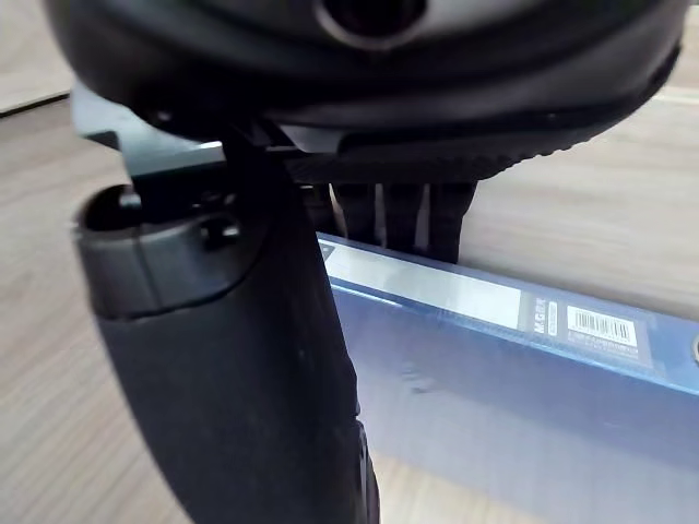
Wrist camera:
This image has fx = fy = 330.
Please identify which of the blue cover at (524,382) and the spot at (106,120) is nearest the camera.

Should be the spot at (106,120).

